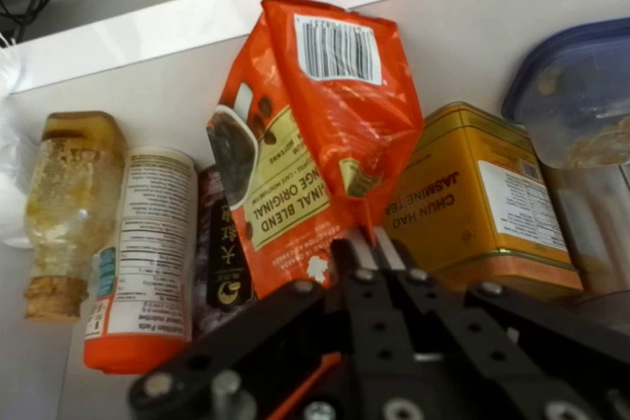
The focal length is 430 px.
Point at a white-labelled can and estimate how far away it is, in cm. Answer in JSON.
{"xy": [143, 245], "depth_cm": 25.6}
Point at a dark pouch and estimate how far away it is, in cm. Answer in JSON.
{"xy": [223, 251], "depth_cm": 28.0}
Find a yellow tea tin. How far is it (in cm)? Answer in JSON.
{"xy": [464, 198], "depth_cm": 24.5}
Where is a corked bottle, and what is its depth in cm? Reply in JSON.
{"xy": [72, 210], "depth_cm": 23.2}
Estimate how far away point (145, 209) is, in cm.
26.4
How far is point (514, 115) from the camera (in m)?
0.26
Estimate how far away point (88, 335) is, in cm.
23.8
